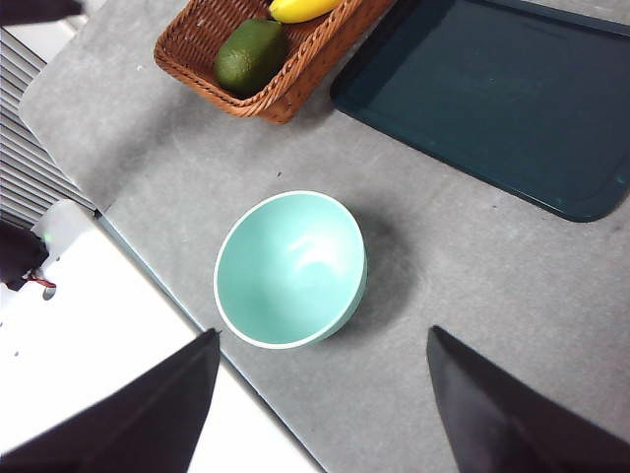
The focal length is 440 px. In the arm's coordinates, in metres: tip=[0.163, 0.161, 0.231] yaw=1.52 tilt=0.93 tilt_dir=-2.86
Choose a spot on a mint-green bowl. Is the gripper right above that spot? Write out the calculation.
Mint-green bowl: at (288, 268)
Going straight down, the gripper lands at: (449, 417)
Offset right in the picture ~ -0.115 m
Offset up in the picture ~ 0.120 m
Picture right, in the arm's axes = (cos(yaw), sin(yaw)) = (cos(1.52), sin(1.52)) = (0.051, 0.999)
Picture up, in the arm's axes = (-sin(yaw), cos(yaw)) = (-0.999, 0.051)
Move = offset right * picture right + offset up * picture up = -0.115 * (0.051, 0.999) + 0.120 * (-0.999, 0.051) = (-0.126, -0.109) m
Target = tip + move = (0.163, 0.161) + (-0.126, -0.109) = (0.037, 0.052) m
Length of the move = sqrt((-0.126)**2 + (-0.109)**2) = 0.167 m
Lined up (within 0.02 m)? 0.167 >= 0.02, so no
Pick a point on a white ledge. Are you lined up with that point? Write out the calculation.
White ledge: at (119, 366)
Going straight down, the gripper lands at: (449, 417)
Offset right in the picture ~ -0.287 m
Offset up in the picture ~ 0.052 m
Picture right, in the arm's axes = (cos(yaw), sin(yaw)) = (cos(1.52), sin(1.52)) = (0.051, 0.999)
Picture up, in the arm's axes = (-sin(yaw), cos(yaw)) = (-0.999, 0.051)
Move = offset right * picture right + offset up * picture up = -0.287 * (0.051, 0.999) + 0.052 * (-0.999, 0.051) = (-0.067, -0.284) m
Target = tip + move = (0.163, 0.161) + (-0.067, -0.284) = (0.096, -0.123) m
Length of the move = sqrt((-0.067)**2 + (-0.284)**2) = 0.292 m
Lined up (within 0.02 m)? 0.292 >= 0.02, so no
